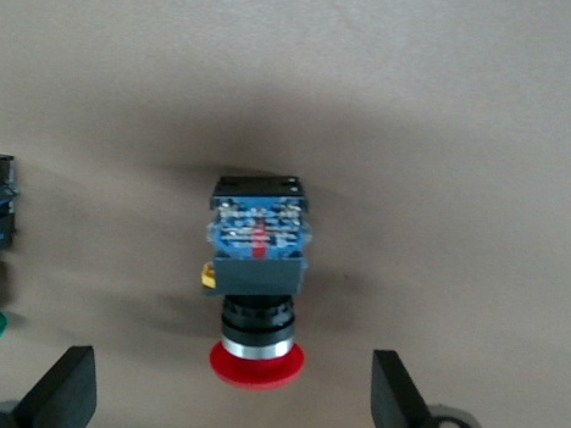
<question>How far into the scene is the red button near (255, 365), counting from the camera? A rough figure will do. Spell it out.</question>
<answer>One hundred eighty-seven millimetres</answer>
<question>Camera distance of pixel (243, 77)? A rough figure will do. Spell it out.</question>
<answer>One hundred seventy-nine millimetres</answer>
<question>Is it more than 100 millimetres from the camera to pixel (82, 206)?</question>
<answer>Yes</answer>
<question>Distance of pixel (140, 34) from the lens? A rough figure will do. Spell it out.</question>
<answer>One hundred seventy-three millimetres</answer>
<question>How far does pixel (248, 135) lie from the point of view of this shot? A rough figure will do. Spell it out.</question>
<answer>One hundred eighty-six millimetres</answer>
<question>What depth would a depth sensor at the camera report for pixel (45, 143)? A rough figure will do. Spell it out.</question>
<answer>One hundred eighty-five millimetres</answer>
